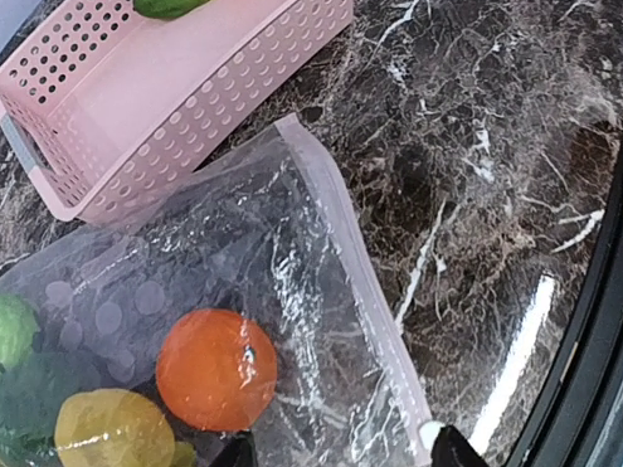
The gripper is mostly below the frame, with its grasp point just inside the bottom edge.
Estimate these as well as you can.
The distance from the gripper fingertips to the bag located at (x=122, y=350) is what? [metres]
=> Close to 0.258 metres.
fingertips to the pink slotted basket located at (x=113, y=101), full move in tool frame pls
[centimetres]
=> Shift 21.5 centimetres to the left, 4.3 centimetres up and 31.2 centimetres forward.
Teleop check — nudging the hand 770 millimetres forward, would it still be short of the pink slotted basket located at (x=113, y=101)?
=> No
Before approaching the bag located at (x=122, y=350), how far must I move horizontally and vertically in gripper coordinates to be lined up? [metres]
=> Aligning the claw with the bag located at (x=122, y=350) in gripper coordinates takes 0.164 metres to the left and 0.119 metres down.
